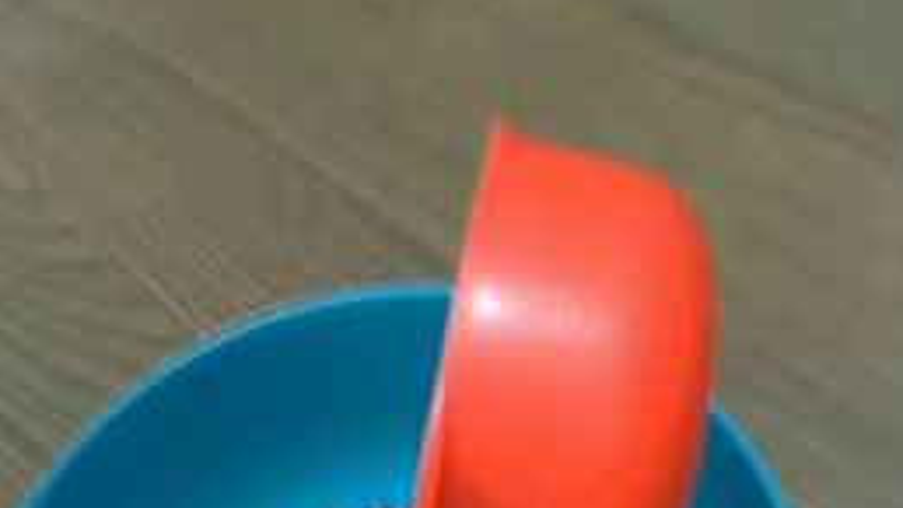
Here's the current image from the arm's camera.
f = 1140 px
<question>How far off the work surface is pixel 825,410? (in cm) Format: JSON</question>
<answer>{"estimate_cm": 0.0}</answer>
